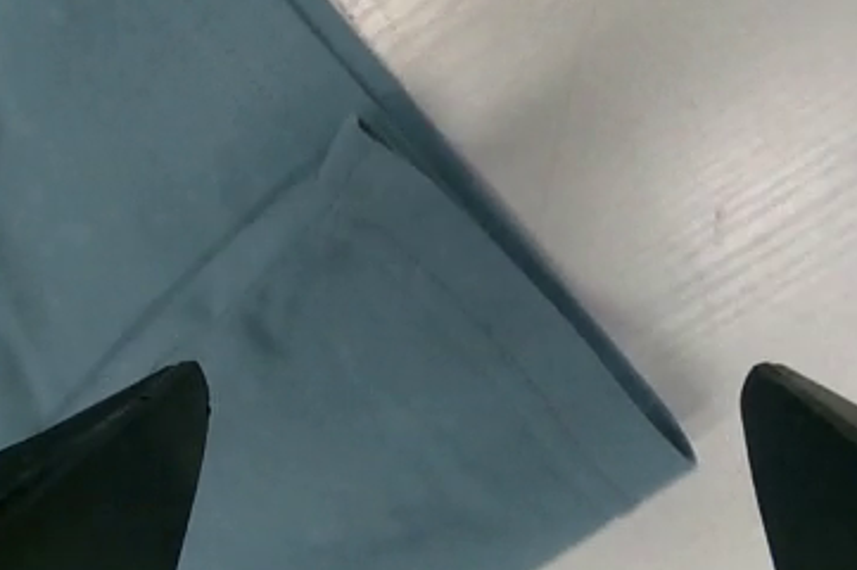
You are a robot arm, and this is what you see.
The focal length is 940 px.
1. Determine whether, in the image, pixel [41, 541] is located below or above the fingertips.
below
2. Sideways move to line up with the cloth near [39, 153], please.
left by 10.1 cm
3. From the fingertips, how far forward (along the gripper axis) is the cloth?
7.7 cm
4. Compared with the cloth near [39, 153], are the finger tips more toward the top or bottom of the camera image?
bottom
